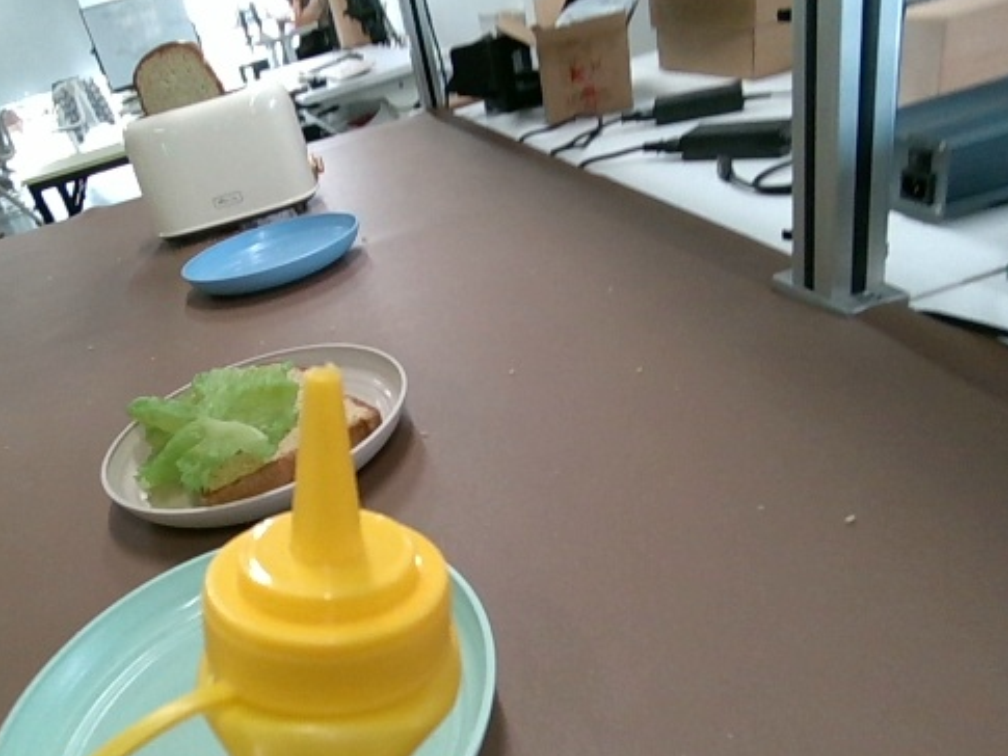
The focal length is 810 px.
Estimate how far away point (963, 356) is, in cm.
41.8
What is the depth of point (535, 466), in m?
0.43
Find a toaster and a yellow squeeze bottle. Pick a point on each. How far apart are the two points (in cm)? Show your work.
Toaster: pixel (217, 160), depth ~ 104.1 cm
Yellow squeeze bottle: pixel (333, 646), depth ~ 10.3 cm
Difference in the image plane ~ 45.4 cm
Depth difference = 104.1 - 10.3 = 93.8 cm
Total distance = sqrt(difference in the image plane**2 + depth difference**2) = sqrt(45.4**2 + 93.8**2) = 104.2 cm
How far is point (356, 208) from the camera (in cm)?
102.8
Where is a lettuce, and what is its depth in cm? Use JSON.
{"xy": [190, 424], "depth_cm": 47.8}
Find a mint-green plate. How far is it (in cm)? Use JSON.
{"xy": [134, 659], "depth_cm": 35.7}
